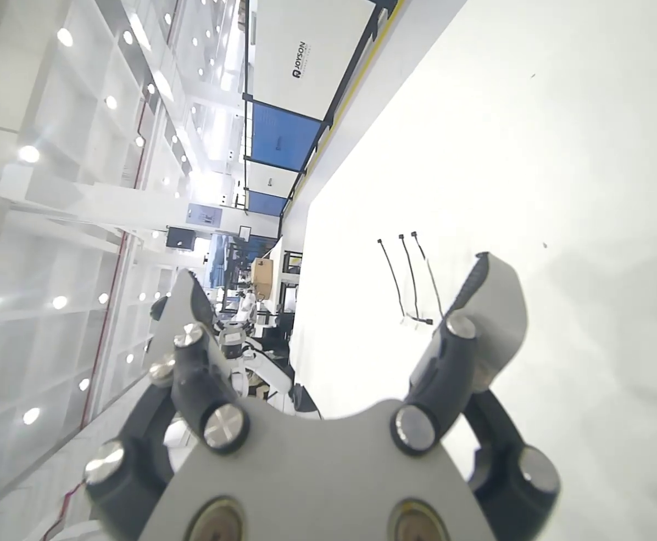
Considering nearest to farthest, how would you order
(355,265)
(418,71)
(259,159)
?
(418,71), (355,265), (259,159)

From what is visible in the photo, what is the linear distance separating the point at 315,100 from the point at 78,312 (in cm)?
605.7

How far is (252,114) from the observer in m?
2.97

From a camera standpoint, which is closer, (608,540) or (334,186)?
(608,540)

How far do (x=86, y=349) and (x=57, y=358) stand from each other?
0.63 metres

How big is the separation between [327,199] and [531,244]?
57.5cm

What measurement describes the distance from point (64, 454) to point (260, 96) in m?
6.64

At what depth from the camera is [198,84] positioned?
5684mm

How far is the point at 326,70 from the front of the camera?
7.788ft

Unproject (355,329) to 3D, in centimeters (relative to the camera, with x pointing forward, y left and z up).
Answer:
(44.2, -5.1, -10.2)

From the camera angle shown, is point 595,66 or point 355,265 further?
point 355,265

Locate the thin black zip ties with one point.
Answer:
(413, 281)

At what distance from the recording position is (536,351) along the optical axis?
0.17 metres

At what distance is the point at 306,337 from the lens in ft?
2.42

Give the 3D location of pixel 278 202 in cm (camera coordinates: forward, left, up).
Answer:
(526.2, 102.8, 148.3)

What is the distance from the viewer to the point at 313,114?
293.1cm

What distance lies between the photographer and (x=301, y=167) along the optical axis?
4.04m

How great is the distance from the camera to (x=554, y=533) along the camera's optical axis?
5.93 inches
